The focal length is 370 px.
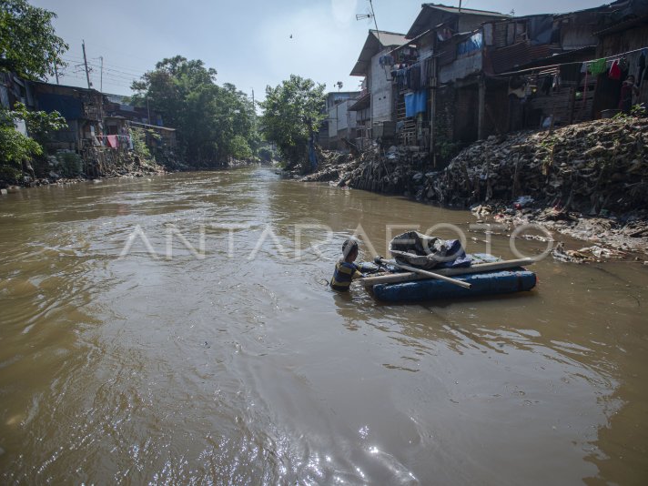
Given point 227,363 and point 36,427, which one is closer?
point 36,427

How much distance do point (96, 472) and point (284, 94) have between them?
34.0 meters

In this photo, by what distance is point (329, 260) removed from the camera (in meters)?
8.27

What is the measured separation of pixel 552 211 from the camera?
35.5 feet

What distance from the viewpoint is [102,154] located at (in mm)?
31230

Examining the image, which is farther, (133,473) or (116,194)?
(116,194)

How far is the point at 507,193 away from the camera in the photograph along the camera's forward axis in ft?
43.0

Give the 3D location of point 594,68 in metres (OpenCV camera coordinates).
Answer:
(8.78, -5.65, 11.84)

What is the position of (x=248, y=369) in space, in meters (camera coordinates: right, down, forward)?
(-0.84, 1.40, 4.19)

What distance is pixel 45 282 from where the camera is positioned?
269 inches

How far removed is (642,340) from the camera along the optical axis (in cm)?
452

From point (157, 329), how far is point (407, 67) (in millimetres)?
19607

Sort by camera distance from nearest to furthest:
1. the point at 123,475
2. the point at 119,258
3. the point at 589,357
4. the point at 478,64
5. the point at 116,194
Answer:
the point at 123,475
the point at 589,357
the point at 119,258
the point at 478,64
the point at 116,194

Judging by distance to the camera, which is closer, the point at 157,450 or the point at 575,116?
the point at 157,450

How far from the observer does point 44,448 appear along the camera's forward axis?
3.07m

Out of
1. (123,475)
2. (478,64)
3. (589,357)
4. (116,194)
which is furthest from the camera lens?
(116,194)

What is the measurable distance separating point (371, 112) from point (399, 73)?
6.54m

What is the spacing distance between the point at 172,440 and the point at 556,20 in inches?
830

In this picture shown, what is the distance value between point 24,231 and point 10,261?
12.5ft

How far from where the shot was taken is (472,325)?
515 centimetres

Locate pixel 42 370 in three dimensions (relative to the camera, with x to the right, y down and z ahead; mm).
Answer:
(-3033, 1378, 4121)

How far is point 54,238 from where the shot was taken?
33.8 feet

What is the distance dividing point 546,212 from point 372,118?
17.6 metres
